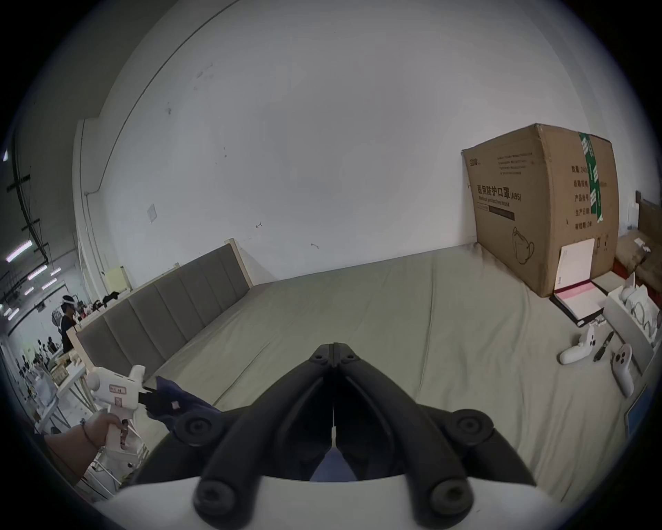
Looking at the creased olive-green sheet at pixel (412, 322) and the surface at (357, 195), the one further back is the surface at (357, 195).
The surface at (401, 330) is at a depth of 500 mm.
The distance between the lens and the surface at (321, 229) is 1103 mm.
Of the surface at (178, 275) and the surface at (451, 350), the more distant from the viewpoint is the surface at (178, 275).
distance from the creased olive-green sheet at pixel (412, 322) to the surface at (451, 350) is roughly 156 mm
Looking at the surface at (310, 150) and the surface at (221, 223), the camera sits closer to the surface at (310, 150).
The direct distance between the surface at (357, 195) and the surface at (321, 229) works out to 280 mm.
